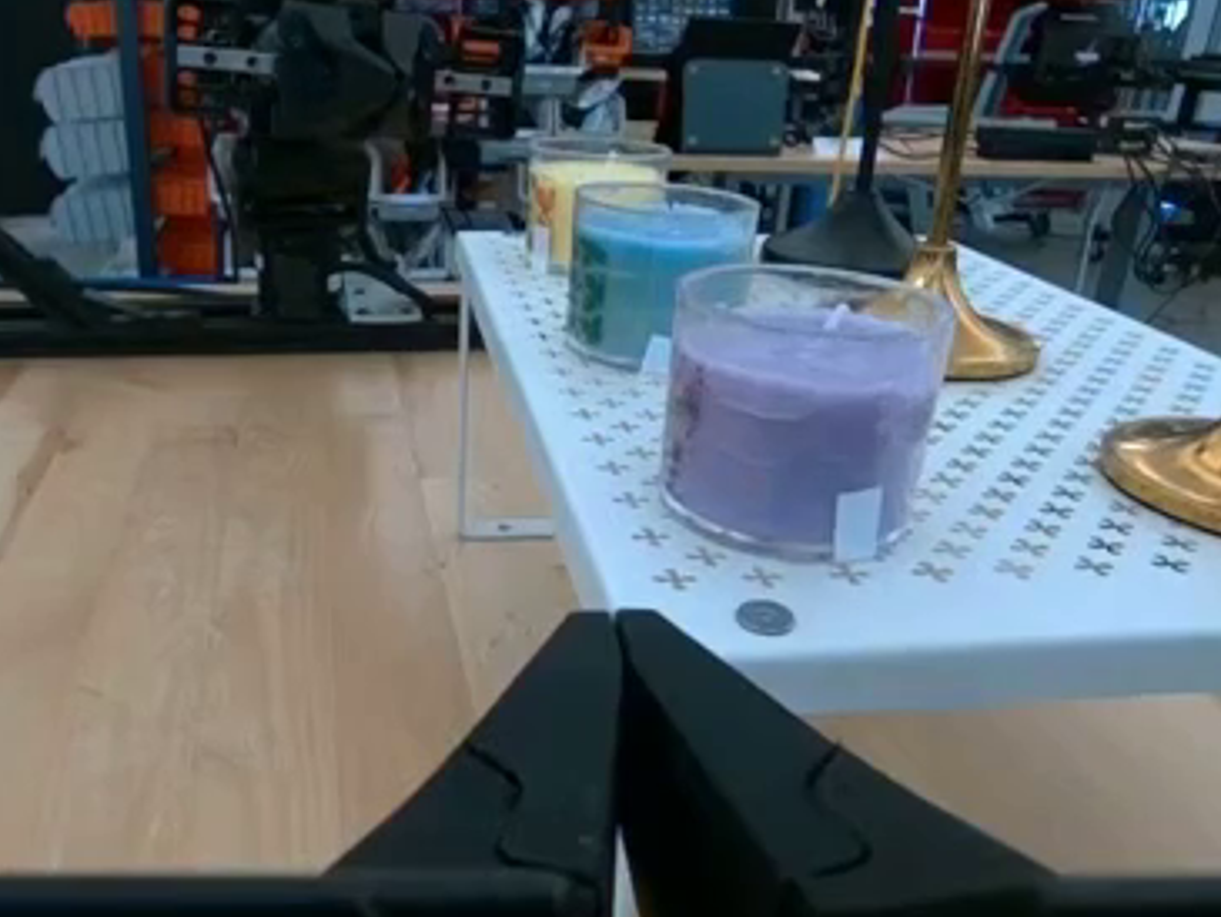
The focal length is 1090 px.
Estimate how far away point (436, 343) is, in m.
0.756
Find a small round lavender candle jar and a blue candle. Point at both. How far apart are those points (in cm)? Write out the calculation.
Small round lavender candle jar: pixel (814, 346), depth ≈ 18.8 cm
Blue candle: pixel (657, 232), depth ≈ 28.5 cm
Offset in the image plane ≈ 4.3 cm
Depth offset = 28.5 - 18.8 = 9.7 cm
Total distance = sqrt(offset in the image plane^2 + depth offset^2) = sqrt(4.3^2 + 9.7^2) = 10.6 cm
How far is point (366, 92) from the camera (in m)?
0.509
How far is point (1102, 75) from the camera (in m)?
3.404
